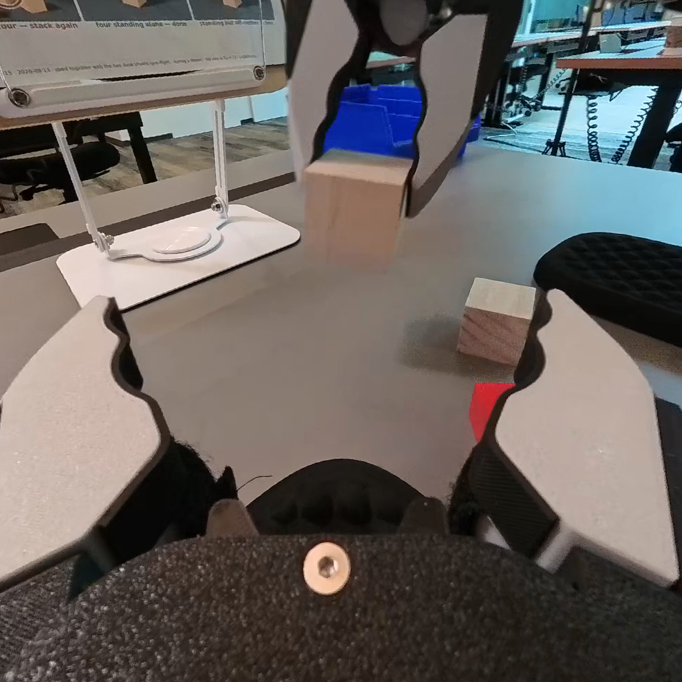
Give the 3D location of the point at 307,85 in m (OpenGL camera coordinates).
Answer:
(-0.017, 0.129, -0.180)

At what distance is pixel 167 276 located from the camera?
14.05 inches

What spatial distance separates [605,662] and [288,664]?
34 mm

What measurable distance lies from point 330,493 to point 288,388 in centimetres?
8.6

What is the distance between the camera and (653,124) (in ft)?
4.484

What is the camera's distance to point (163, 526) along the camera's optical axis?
0.075 meters

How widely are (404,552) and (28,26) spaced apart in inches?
14.70

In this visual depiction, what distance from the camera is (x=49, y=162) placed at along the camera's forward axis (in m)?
1.696

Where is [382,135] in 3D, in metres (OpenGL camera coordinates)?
(0.060, 0.307, -0.544)

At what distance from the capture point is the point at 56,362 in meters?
0.089

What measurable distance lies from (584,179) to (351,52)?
1.678 ft

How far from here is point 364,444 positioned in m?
0.216

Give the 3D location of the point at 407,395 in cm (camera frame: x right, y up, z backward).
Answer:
(3.9, -3.1, -24.1)

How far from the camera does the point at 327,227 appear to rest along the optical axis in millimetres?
201

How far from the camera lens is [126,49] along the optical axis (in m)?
0.271

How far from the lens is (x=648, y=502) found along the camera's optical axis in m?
0.065
